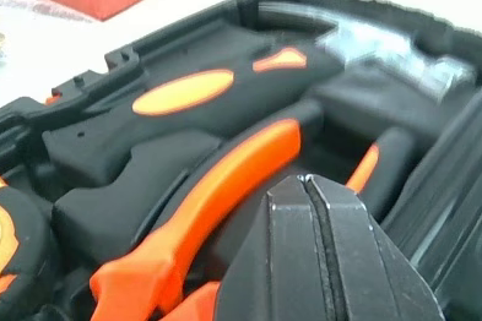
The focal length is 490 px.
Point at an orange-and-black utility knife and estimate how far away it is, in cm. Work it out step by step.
Pixel: (223, 98)
Edge pixels: (54, 164), (335, 58)
Size in pixels = sqrt((335 - 54)^2 + (164 - 58)^2) = 300 px
Physical size ≈ 11.8 cm
Depth = focal length * physical size / size in pixels = 490 * 11.8 / 300 = 19.3 cm
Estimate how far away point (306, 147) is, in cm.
17.4
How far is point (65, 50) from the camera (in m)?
0.272
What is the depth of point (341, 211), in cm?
7.8
